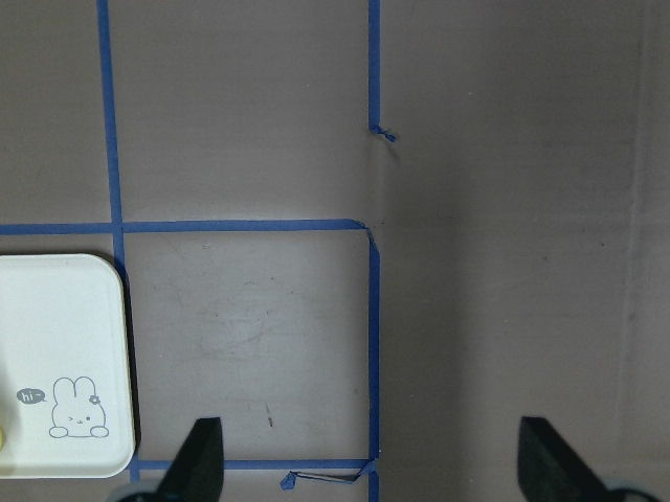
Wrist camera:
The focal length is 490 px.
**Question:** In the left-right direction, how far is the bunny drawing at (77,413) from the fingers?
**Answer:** left: 10.7 inches

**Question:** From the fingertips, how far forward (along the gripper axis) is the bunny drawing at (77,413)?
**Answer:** 11.9 inches

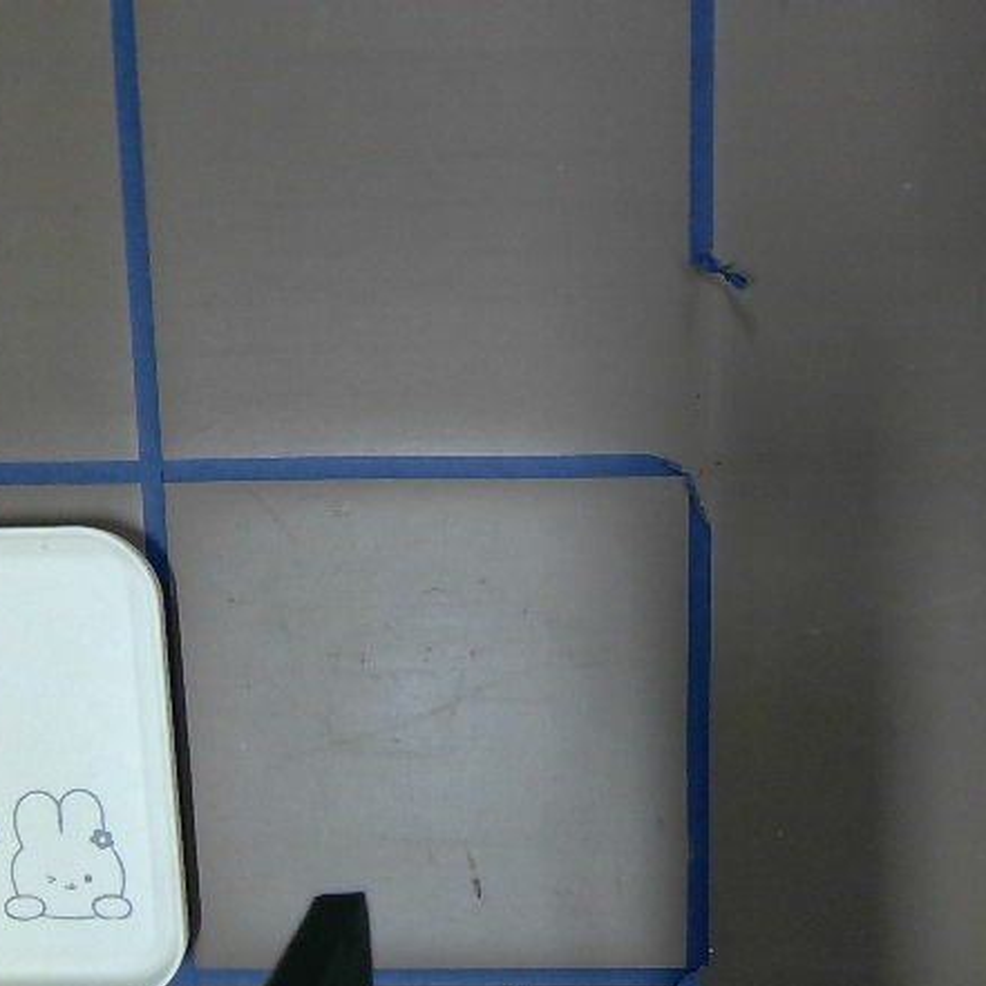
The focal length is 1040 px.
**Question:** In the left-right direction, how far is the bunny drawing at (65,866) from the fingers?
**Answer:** left: 10.6 inches

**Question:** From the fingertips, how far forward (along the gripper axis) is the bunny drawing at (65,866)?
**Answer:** 12.0 inches

